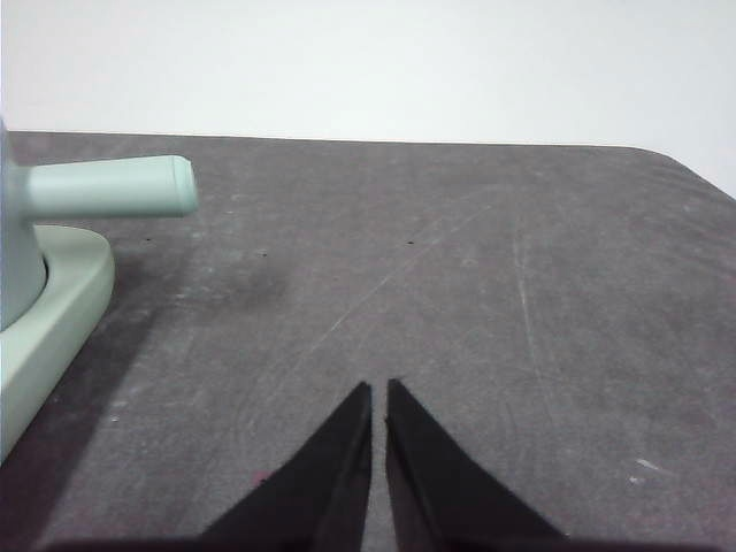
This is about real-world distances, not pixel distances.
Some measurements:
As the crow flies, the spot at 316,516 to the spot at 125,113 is 0.733 m.
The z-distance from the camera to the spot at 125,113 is 0.682 m.
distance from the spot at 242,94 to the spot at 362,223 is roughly 0.308 m
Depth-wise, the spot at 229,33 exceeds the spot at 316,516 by 0.568 m.
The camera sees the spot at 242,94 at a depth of 0.674 m.
